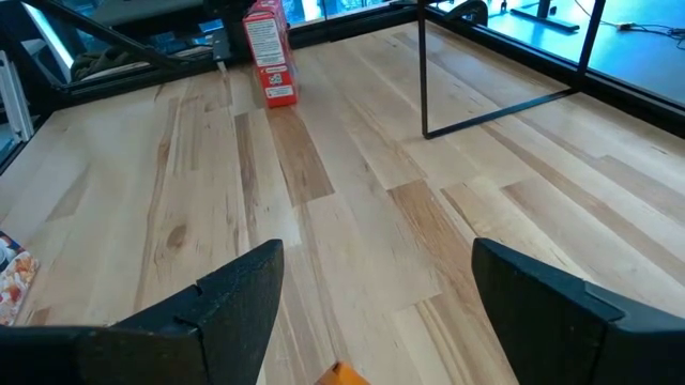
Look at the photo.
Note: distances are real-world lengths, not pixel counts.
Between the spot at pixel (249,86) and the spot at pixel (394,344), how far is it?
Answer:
Best guess: 490 mm.
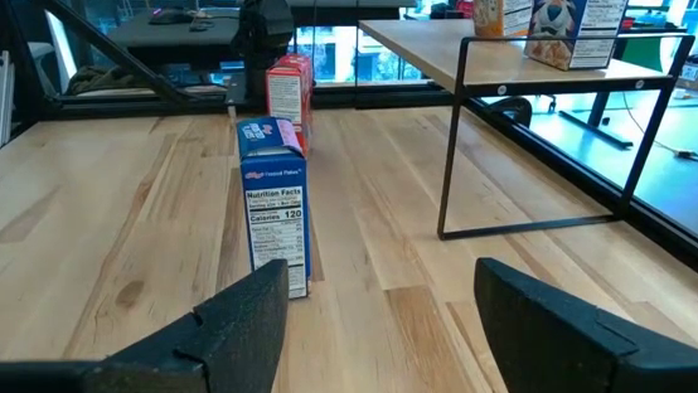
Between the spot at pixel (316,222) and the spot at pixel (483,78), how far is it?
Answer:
Best guess: 204 mm.
